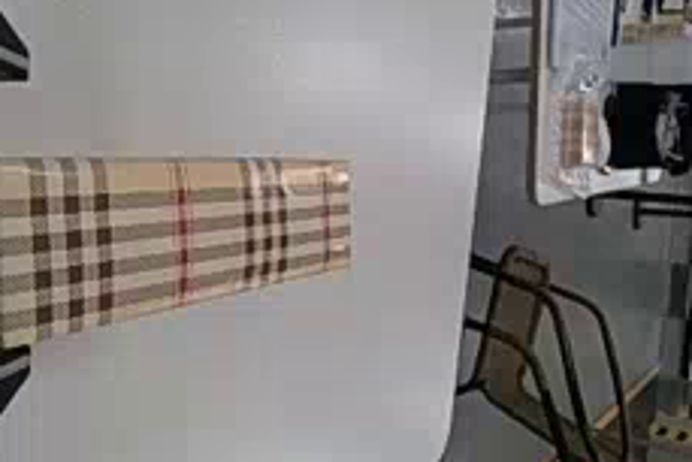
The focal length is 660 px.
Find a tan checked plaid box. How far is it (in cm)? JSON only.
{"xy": [10, 249], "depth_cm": 10.4}
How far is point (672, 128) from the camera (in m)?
1.331
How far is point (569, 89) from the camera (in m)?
1.059
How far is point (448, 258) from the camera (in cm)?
48.8
